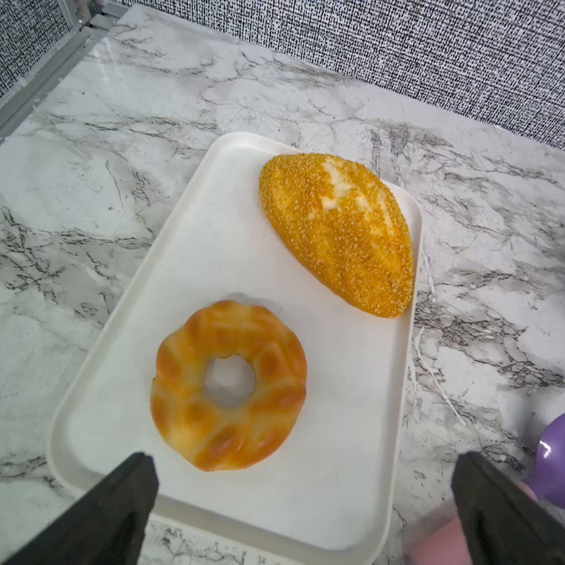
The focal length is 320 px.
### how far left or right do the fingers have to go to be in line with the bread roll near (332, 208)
Right: 2.5 cm.

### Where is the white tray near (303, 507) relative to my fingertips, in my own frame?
Right: 0.3 cm, then down: 12.3 cm, then forward: 6.0 cm.

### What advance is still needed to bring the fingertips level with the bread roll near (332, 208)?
17.7 cm.

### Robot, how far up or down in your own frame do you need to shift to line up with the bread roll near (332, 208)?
Up: 2.9 cm.

